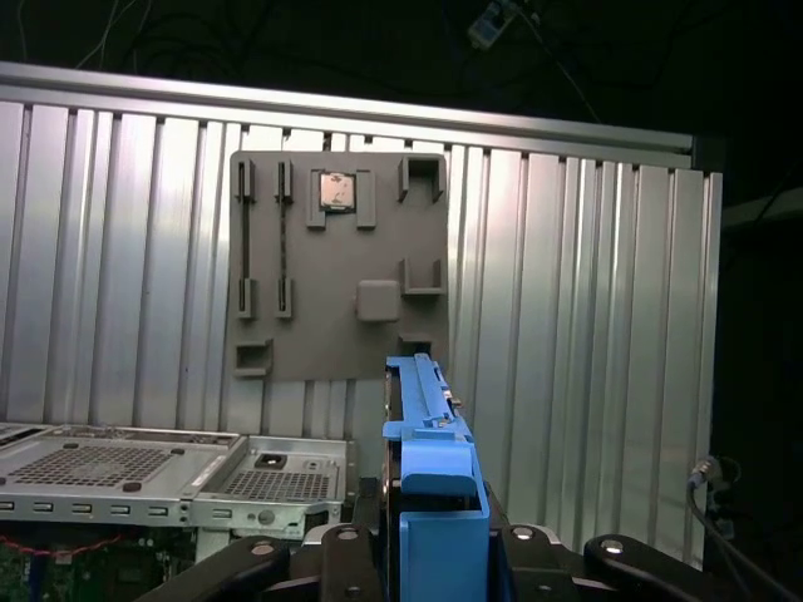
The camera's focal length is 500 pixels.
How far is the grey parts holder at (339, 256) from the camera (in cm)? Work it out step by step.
Actual span: about 21.6 cm
Opposite edges: (337, 153), (337, 378)
Span in the image = 378 - 153 = 225 px
Distance = focal length * actual span / span in the image = 500 * 21.6 / 225 = 48.0 cm
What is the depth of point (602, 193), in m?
0.514
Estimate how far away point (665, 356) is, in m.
0.515
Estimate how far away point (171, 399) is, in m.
0.469
